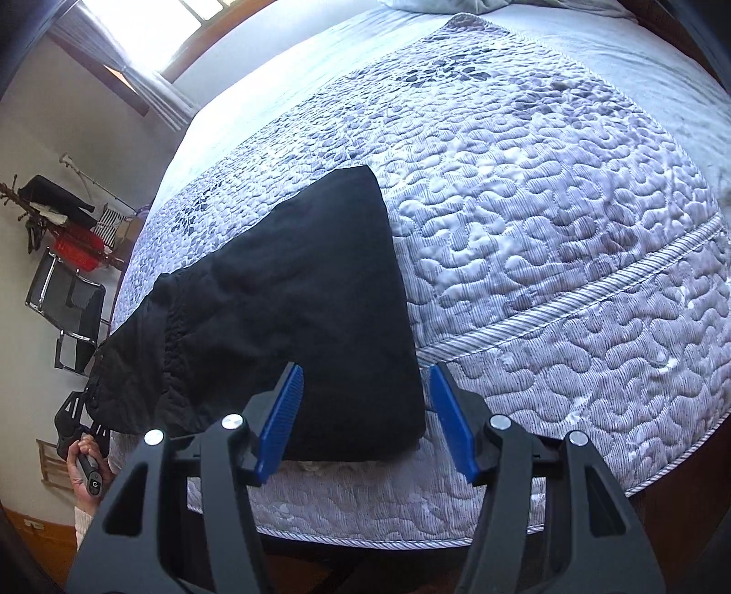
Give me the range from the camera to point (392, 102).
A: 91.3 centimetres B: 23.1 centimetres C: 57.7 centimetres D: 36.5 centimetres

D: 36.5 centimetres

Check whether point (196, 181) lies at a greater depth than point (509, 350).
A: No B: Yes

B: Yes

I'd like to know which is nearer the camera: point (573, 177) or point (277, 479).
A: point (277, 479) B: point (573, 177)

B: point (573, 177)

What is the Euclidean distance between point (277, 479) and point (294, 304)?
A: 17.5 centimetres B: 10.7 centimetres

A: 17.5 centimetres

